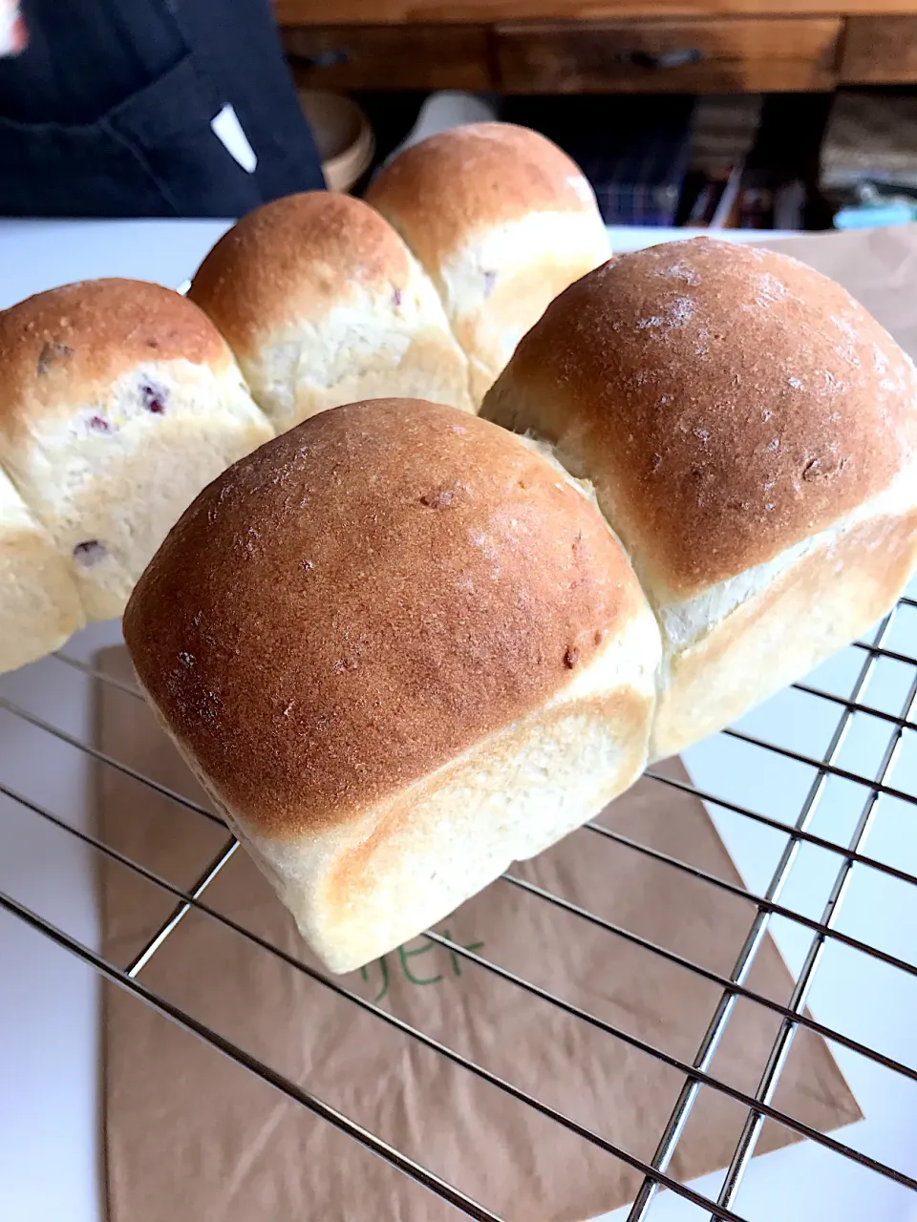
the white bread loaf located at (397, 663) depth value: 30.3 centimetres
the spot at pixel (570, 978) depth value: 35.9 centimetres
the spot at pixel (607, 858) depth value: 37.4 centimetres
